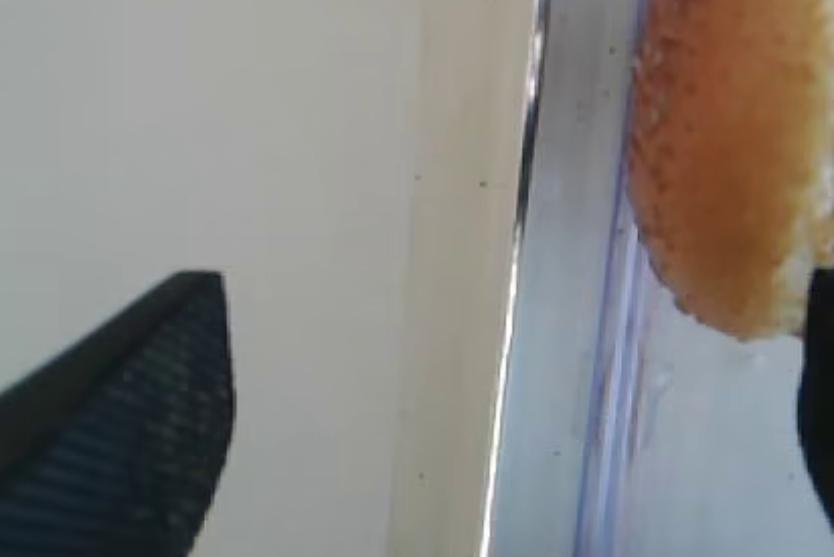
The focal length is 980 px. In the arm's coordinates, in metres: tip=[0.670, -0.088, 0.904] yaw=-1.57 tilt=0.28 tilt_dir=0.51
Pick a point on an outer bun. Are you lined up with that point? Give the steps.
Outer bun: pixel (743, 53)
Spot straight below the gripper: (578, 180)
Offset right in the image ≈ 0.028 m
Offset up in the image ≈ 0.034 m
Image right, in the arm's axes = (cos(yaw), sin(yaw)) = (cos(-1.57), sin(-1.57)) = (0.001, -1.000)
Image up, in the arm's axes = (-sin(yaw), cos(yaw)) = (1.000, 0.001)
Move = offset right · image right + offset up · image up = 0.028 · (0.001, -1.000) + 0.034 · (1.000, 0.001) = (0.034, -0.028) m
Target = tip + move = (0.670, -0.088) + (0.034, -0.028) = (0.704, -0.116) m
Distance to move = √(0.034² + (-0.028)²) = 0.044 m
Lined up (within 0.02 m)? 0.044 ≥ 0.02, so no
